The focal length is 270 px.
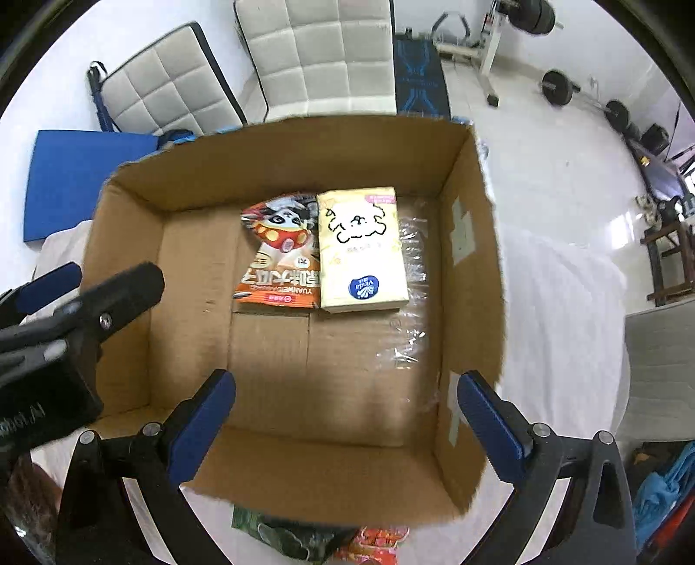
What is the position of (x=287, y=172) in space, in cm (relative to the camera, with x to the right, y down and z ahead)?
(-5.1, -10.0, 20.5)

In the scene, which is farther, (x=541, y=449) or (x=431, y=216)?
(x=431, y=216)

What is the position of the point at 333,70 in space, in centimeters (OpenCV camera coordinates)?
(-4.0, -62.2, 55.7)

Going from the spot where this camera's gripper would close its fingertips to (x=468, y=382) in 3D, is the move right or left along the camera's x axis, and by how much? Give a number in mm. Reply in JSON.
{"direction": "right", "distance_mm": 46}

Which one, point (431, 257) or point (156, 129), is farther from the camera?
point (156, 129)

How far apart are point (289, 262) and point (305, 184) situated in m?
0.073

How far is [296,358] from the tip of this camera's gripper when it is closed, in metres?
0.110

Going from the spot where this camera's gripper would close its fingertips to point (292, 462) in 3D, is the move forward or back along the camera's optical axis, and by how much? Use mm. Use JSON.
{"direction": "forward", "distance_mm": 46}

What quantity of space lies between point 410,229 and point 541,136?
155.6cm

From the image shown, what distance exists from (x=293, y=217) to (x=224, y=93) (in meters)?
0.666

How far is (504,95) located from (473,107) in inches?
13.54

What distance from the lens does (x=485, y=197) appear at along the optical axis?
0.135 metres

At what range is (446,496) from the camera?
0.133 meters

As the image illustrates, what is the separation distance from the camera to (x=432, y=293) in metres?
0.221

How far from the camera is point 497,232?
125 mm

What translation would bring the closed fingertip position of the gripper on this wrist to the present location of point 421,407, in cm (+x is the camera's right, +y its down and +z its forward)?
(6.2, 6.3, 7.7)

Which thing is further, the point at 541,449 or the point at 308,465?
the point at 308,465

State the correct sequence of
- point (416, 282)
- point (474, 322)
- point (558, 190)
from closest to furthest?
point (474, 322), point (416, 282), point (558, 190)

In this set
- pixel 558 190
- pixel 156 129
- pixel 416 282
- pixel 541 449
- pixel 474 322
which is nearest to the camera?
pixel 541 449

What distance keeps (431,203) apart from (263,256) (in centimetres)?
15.9

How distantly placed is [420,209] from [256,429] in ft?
0.848

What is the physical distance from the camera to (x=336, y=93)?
0.641 metres

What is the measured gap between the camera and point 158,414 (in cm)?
21.6

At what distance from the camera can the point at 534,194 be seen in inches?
37.54

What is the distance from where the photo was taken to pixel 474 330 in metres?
0.151

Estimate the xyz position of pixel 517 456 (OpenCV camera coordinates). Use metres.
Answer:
(0.049, 0.048, 0.053)

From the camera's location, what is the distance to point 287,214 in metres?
0.222
